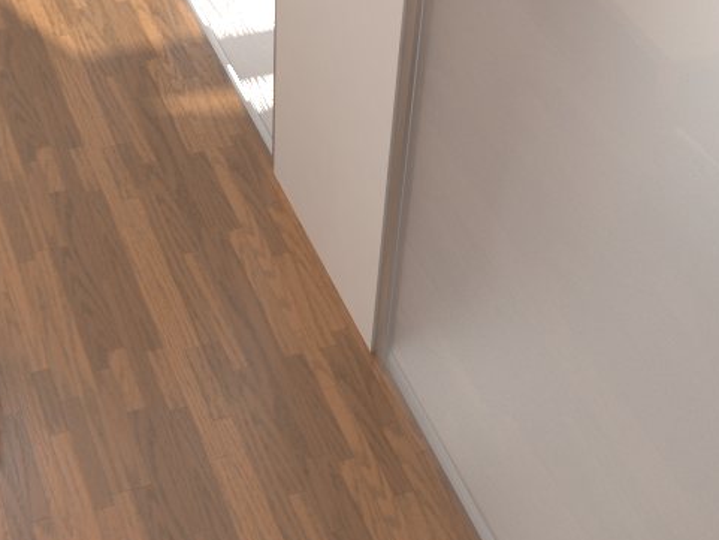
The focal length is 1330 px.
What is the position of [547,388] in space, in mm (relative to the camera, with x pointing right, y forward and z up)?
(332, 2343, -208)

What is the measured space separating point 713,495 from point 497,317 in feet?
2.21

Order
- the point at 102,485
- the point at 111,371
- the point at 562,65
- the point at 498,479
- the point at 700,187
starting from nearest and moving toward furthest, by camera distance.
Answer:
the point at 700,187, the point at 562,65, the point at 498,479, the point at 102,485, the point at 111,371

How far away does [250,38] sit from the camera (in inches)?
143

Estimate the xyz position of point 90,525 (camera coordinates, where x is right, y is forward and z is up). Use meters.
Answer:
(-0.57, 2.79, -0.54)

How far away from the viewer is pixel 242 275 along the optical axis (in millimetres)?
3356

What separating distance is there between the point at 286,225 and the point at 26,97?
922 mm

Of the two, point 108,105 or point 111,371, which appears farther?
point 108,105

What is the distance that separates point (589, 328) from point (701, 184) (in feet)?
1.47

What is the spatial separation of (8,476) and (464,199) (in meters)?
1.18

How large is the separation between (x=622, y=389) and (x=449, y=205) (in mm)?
630

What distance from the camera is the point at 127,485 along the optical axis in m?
2.87

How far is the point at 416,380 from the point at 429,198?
511 millimetres

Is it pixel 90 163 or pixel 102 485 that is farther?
pixel 90 163

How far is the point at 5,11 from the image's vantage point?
4.14m

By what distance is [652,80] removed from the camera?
71.1 inches

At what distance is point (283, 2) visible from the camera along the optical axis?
3.22m

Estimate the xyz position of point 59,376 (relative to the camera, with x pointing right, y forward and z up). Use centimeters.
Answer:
(-70, 308, -25)

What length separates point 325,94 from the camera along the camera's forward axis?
308cm

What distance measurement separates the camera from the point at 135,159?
12.0ft

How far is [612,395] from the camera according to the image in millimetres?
2121

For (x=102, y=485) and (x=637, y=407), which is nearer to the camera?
(x=637, y=407)

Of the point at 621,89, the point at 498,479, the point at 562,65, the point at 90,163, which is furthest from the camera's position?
the point at 90,163
